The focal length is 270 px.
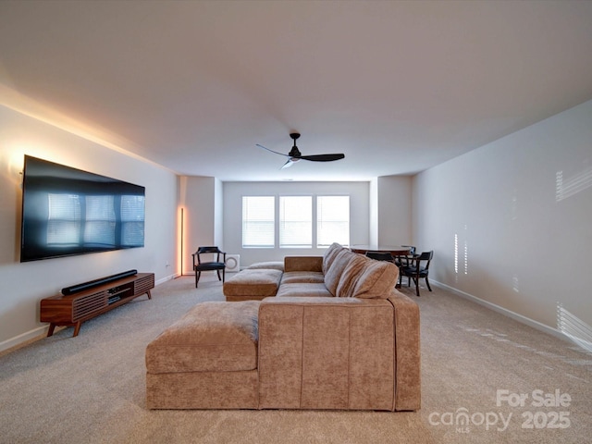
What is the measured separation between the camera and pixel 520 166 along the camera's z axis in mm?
3537

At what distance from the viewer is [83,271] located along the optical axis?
3.67m

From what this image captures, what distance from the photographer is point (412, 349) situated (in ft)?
5.70

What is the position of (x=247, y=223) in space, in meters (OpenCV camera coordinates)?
(-1.38, 0.04, 7.71)

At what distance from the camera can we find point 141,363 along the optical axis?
2391 millimetres

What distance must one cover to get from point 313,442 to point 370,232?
653 cm

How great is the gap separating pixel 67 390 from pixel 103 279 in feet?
6.51

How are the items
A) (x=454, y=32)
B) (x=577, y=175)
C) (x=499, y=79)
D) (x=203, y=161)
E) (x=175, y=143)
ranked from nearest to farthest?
(x=454, y=32), (x=499, y=79), (x=577, y=175), (x=175, y=143), (x=203, y=161)

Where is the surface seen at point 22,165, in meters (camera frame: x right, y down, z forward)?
(-2.91, -0.61, 2.88)

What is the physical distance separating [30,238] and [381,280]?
349 centimetres

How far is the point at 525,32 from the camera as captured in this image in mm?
1741

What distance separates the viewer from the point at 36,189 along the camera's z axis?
2.88m

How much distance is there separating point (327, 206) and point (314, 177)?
3.97ft

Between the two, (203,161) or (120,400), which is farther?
(203,161)

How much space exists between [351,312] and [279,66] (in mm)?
1904

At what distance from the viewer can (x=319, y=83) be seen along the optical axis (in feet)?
7.79

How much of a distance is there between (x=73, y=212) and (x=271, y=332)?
3.16m

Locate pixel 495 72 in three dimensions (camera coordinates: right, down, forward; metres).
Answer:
(1.61, -1.21, 2.18)

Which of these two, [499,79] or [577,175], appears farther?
[577,175]

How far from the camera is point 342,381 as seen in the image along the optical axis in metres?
1.75

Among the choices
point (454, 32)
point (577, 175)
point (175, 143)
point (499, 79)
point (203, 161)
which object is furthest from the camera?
point (203, 161)

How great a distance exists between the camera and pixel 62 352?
2.63 meters
